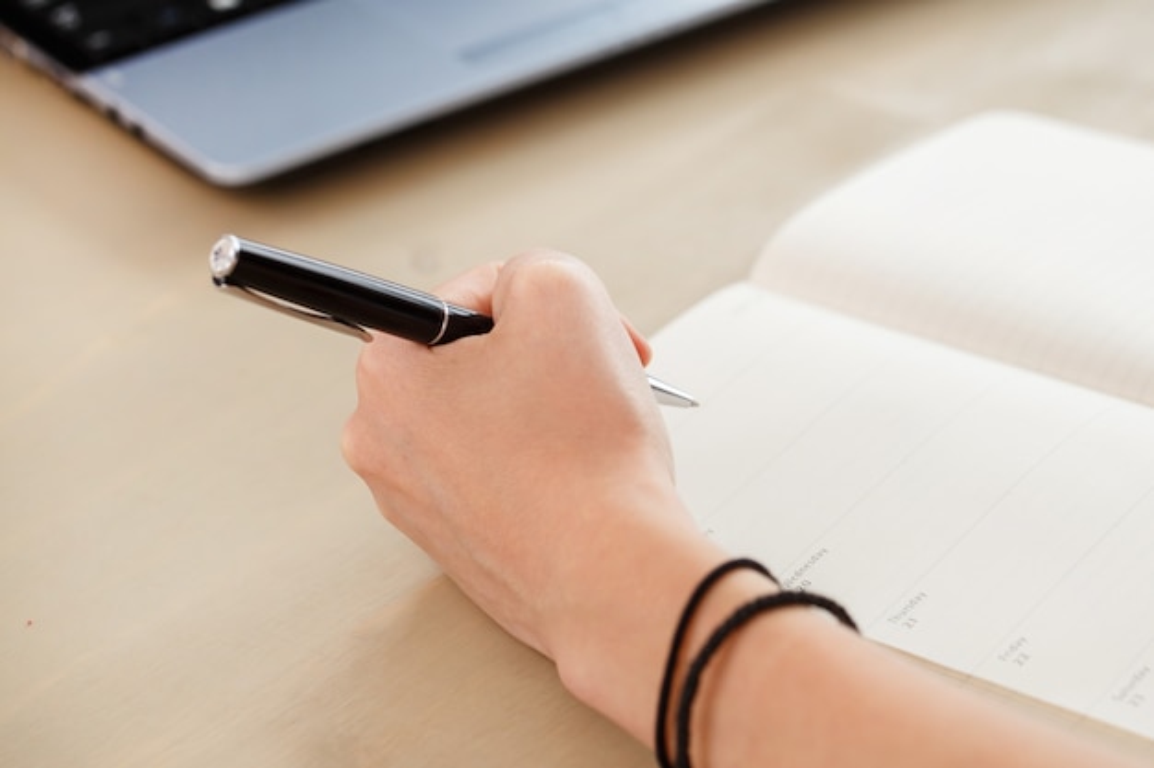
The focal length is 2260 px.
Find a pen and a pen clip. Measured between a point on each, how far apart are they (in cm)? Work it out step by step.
Pen: at (353, 301), depth ~ 55.8 cm
Pen clip: at (295, 310), depth ~ 56.6 cm
Gap in the image plane ~ 1.5 cm
Depth gap = 56.6 - 55.8 = 0.8 cm
Straight-line distance = sqrt(gap in the image plane**2 + depth gap**2) = sqrt(1.5**2 + 0.8**2) = 1.7 cm
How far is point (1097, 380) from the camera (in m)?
0.62
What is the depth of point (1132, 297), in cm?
64.3
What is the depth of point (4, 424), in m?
0.66
